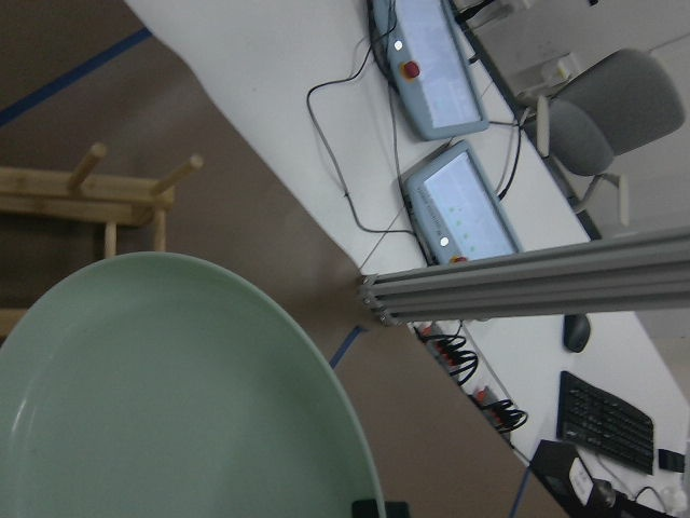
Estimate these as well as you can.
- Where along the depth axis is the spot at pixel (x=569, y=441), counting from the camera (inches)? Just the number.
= 39.6
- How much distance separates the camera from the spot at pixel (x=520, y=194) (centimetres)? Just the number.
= 106.0
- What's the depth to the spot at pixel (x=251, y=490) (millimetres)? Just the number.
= 201
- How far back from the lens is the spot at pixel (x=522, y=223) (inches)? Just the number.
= 41.2
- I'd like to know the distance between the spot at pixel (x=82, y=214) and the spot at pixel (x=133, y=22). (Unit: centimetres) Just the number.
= 23.4
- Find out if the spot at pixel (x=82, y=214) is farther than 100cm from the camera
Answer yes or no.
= No.
